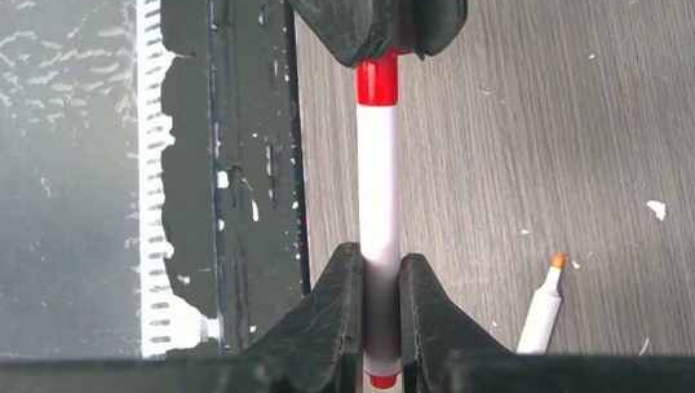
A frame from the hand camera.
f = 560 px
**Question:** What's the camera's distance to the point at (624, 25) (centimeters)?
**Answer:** I'd say 26.7 centimeters.

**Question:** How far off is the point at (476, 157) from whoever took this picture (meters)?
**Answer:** Somewhere near 0.295 meters.

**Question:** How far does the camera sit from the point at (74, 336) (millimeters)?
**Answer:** I'd estimate 413 millimeters.

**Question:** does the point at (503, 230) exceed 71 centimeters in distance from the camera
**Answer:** Nope.

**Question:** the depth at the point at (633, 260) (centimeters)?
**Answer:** It's about 25.3 centimeters away.

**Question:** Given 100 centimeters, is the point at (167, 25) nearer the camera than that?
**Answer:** Yep.

